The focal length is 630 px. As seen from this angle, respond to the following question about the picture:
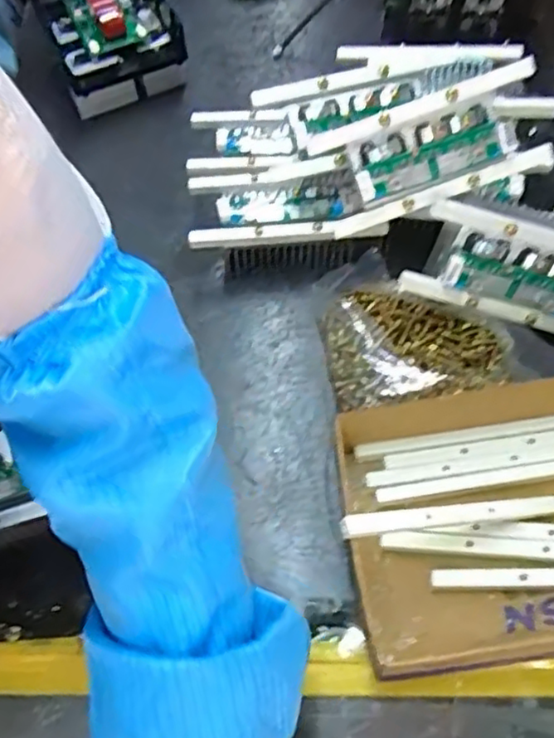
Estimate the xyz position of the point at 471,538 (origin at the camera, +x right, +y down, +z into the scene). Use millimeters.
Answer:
(145, 126, 474)

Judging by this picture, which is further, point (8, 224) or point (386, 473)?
point (386, 473)

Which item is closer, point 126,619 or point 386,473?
point 126,619

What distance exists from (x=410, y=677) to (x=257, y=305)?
344mm

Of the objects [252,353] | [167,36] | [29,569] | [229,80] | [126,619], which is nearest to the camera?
[126,619]

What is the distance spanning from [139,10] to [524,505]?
2.229ft

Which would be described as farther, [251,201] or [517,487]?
[251,201]

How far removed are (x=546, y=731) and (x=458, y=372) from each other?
10.39 inches

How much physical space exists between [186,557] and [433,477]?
0.283 meters

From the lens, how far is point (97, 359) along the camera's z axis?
247mm

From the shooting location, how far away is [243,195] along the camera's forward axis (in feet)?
1.990

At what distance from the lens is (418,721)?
433 mm

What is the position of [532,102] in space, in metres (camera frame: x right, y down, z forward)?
(0.247, -0.257, 0.612)

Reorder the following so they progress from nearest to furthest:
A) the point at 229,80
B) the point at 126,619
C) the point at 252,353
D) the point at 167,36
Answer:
the point at 126,619 < the point at 252,353 < the point at 167,36 < the point at 229,80

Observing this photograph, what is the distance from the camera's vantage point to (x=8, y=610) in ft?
1.569

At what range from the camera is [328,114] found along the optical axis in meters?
0.562

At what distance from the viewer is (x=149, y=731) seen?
26.3 cm

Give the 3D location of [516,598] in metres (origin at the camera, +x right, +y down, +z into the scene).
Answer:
(0.171, 0.164, 0.454)

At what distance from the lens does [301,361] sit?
0.576 meters

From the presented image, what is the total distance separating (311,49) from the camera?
0.817 meters

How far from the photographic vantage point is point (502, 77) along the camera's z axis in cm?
49.4

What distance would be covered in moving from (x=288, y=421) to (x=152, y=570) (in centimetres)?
28.8

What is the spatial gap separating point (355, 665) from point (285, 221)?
1.232ft
